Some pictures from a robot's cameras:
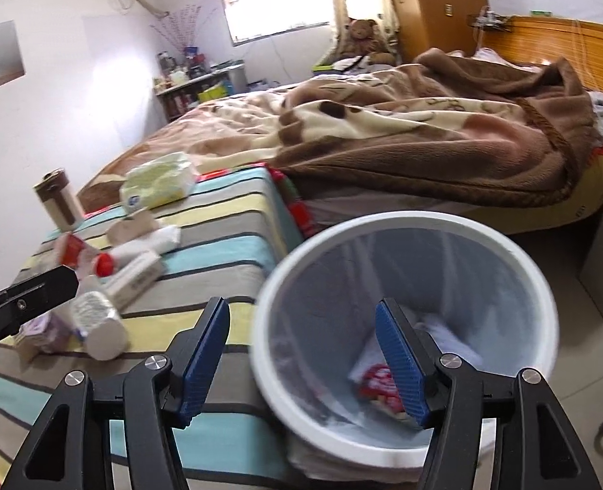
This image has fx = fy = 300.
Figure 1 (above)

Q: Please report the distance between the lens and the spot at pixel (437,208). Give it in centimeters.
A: 51.2 centimetres
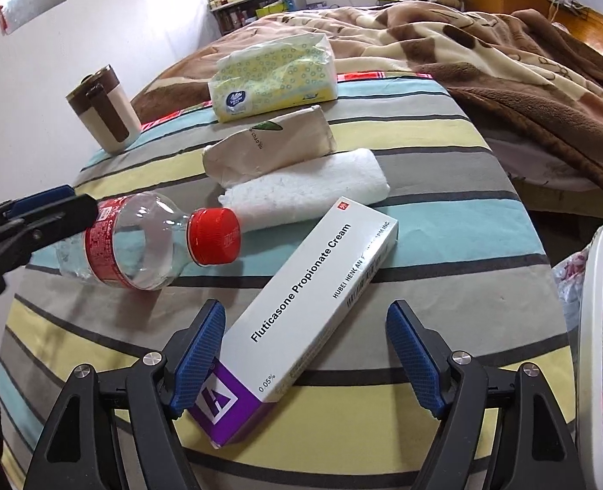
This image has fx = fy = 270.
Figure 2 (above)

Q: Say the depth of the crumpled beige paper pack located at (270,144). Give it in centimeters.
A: 15.2 centimetres
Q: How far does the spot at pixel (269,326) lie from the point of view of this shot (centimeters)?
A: 10.9 centimetres
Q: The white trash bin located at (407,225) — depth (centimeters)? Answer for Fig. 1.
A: 28.9 centimetres
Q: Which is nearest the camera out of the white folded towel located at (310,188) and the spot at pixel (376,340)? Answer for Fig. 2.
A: The spot at pixel (376,340)
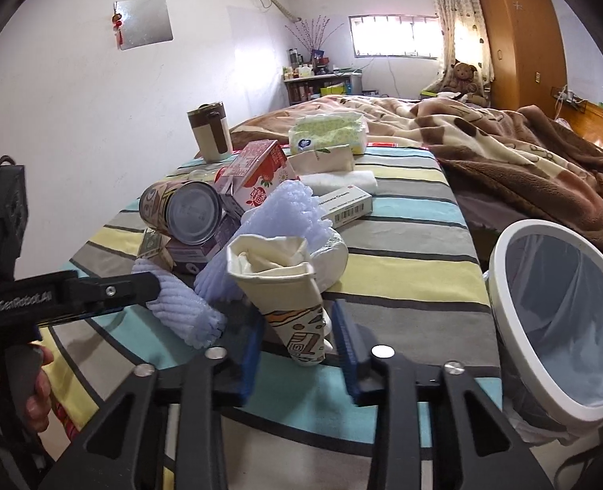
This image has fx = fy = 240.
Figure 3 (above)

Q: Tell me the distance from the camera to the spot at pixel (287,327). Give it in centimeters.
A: 10.8 centimetres
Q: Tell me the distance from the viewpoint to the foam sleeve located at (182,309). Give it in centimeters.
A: 14.1 centimetres
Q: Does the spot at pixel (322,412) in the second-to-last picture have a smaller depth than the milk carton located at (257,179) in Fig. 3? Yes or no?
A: Yes
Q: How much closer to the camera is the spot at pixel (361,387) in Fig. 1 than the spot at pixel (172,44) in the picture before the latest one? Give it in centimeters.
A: 96.9 centimetres
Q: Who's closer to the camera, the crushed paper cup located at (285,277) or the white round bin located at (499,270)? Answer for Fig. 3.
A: The crushed paper cup
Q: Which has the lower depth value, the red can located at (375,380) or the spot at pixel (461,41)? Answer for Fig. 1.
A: The red can located at (375,380)
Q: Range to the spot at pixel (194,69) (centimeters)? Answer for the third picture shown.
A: 119.4 centimetres
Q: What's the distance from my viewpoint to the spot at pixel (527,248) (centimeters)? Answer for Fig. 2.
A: 11.6 centimetres
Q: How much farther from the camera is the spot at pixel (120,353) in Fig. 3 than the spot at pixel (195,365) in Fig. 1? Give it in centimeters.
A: 6.9 centimetres
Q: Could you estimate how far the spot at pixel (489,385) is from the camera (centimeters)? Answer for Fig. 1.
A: 6.6 centimetres
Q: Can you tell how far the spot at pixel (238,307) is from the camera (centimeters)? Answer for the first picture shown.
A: 24.9 centimetres
